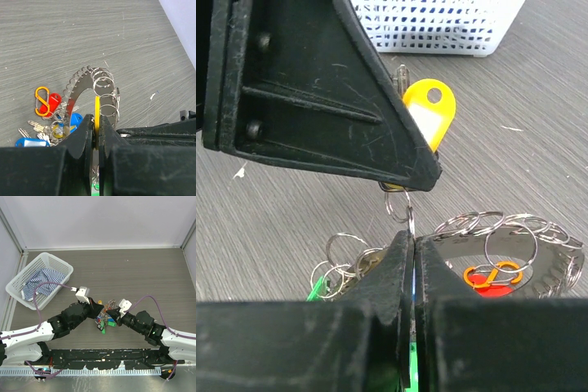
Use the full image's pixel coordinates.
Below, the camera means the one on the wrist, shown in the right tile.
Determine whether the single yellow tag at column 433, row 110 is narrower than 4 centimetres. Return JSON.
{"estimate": true}

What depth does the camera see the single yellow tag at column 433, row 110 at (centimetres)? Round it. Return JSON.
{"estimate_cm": 14}

